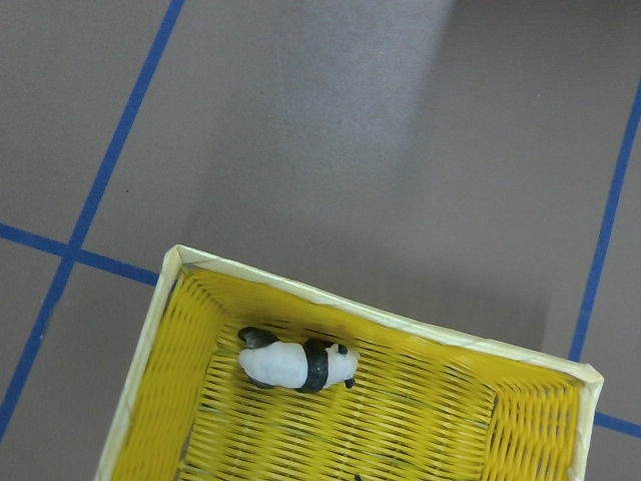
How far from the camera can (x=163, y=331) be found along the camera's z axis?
0.288 m

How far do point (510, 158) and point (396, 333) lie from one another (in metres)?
0.191

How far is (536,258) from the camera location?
0.383 meters

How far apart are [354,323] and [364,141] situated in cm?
15.2

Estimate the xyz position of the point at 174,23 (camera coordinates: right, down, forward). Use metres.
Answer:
(-0.117, -0.173, 0.370)

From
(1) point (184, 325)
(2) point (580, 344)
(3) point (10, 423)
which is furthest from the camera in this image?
(2) point (580, 344)

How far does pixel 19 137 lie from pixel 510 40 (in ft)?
1.337

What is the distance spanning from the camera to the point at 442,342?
11.55 inches

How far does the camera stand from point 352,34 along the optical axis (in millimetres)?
386

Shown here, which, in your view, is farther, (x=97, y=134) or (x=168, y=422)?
(x=97, y=134)

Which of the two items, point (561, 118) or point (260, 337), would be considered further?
point (561, 118)

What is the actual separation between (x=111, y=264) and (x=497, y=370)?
0.290 meters

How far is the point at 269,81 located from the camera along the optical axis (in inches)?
14.71

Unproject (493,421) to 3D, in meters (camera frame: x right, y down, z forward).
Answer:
(0.130, 0.137, 0.347)

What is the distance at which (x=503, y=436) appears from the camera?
1.115 feet

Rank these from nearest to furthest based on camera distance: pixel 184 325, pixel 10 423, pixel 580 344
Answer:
pixel 184 325
pixel 10 423
pixel 580 344

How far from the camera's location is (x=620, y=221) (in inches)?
15.54

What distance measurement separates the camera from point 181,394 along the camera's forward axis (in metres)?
0.316

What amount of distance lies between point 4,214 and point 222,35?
0.216 m

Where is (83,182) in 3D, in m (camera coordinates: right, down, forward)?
(-0.179, -0.042, 0.349)

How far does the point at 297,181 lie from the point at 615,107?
0.949 ft

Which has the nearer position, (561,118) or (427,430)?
(427,430)

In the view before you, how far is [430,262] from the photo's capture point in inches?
14.67
